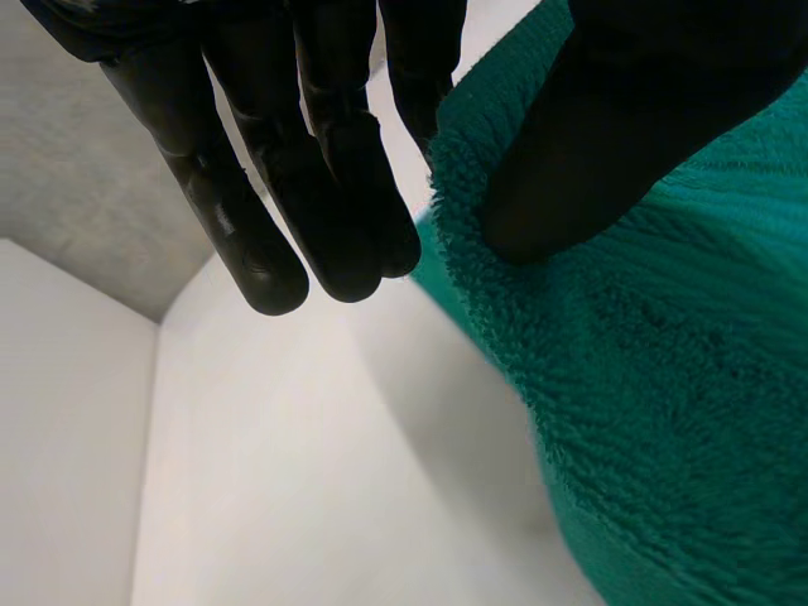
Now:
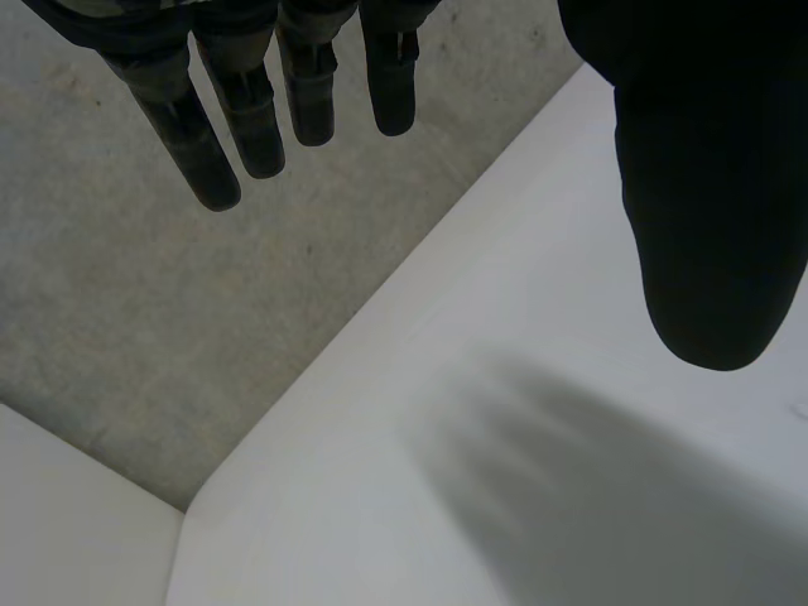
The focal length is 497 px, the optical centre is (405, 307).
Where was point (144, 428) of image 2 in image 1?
[110, 243]
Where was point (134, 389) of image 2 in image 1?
[95, 202]
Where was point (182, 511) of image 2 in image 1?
[158, 324]
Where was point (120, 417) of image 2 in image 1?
[84, 230]
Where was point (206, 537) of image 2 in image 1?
[184, 337]
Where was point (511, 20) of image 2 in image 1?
out of view
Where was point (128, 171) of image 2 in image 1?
out of view
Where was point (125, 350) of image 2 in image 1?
[80, 160]
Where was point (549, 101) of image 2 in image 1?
out of view
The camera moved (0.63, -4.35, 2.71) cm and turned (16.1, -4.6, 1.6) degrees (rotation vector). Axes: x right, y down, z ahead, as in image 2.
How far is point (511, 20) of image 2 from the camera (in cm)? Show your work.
Same point in image 1: out of view, so can't triangulate
Depth ≈ 65.4 cm
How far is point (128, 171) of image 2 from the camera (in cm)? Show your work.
Same point in image 1: out of view, so can't triangulate
Depth ≈ 55.3 cm
